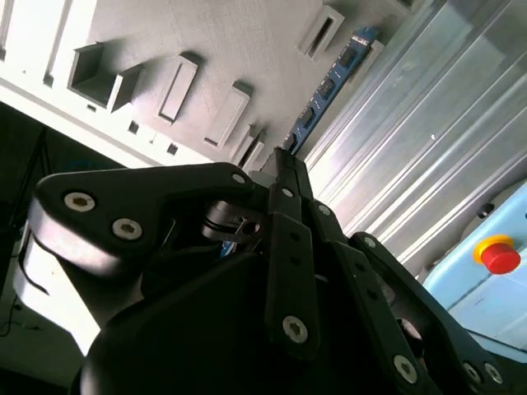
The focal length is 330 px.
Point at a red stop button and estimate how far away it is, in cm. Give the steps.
Location: (500, 258)
Edges: (488, 246), (512, 270)
Size in the image = sqrt((512 - 488)^2 + (270 - 246)^2) = 34 px
Physical size ≈ 2.9 cm
Distance from the camera = focal length * physical size / size in the image = 330 * 2.9 / 34 = 28.1 cm
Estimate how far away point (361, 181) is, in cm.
32.1
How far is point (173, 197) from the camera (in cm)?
9.2
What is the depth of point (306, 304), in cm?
7.5
